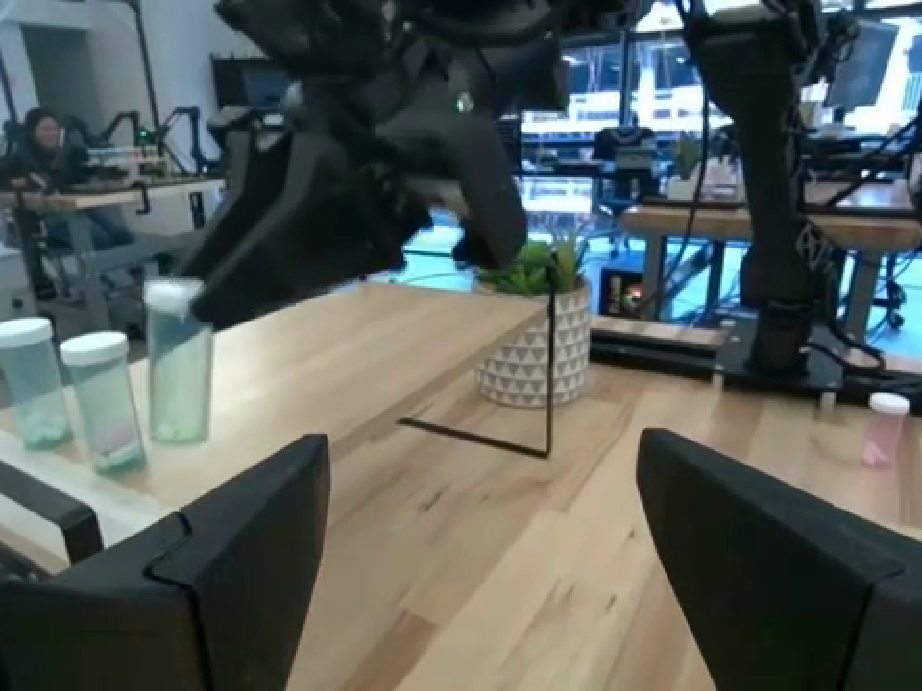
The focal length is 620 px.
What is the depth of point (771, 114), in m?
0.51
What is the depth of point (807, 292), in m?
0.63
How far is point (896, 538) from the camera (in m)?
0.07
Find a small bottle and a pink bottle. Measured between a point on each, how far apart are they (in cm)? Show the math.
Small bottle: pixel (97, 352), depth: about 26.8 cm
Pink bottle: pixel (890, 405), depth: about 52.6 cm
Gap across the image: about 54.1 cm
Depth gap = 52.6 - 26.8 = 25.8 cm
Total distance = sqrt(gap across the image^2 + depth gap^2) = sqrt(54.1^2 + 25.8^2) = 59.9 cm
